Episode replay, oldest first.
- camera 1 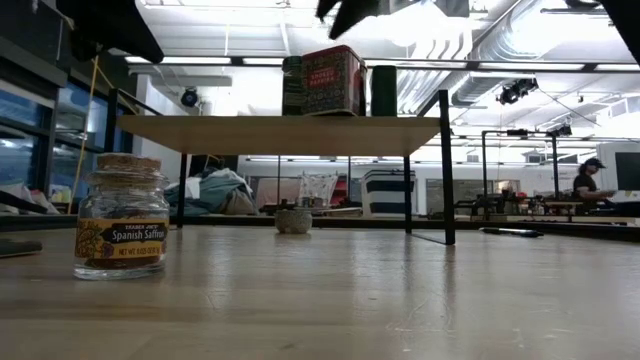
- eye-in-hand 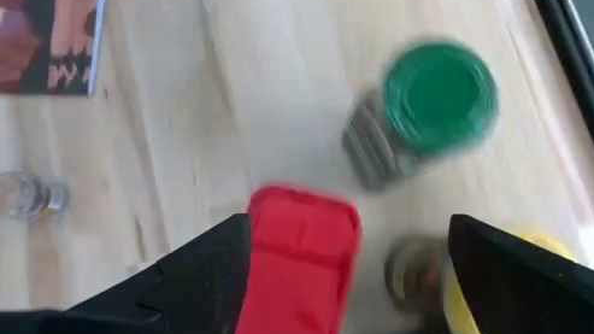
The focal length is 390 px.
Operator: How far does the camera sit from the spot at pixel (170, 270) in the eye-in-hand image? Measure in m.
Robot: 0.071 m
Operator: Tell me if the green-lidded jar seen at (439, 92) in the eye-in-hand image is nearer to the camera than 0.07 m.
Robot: no
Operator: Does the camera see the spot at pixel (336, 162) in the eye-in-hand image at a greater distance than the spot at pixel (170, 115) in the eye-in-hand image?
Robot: no
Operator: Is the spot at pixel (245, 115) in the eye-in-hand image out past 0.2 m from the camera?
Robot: yes
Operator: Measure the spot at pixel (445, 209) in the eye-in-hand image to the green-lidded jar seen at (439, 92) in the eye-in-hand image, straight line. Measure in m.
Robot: 0.113 m
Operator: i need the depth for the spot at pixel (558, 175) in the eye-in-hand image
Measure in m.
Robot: 0.389 m
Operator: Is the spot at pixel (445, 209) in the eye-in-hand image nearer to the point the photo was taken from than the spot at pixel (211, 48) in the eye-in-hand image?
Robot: yes
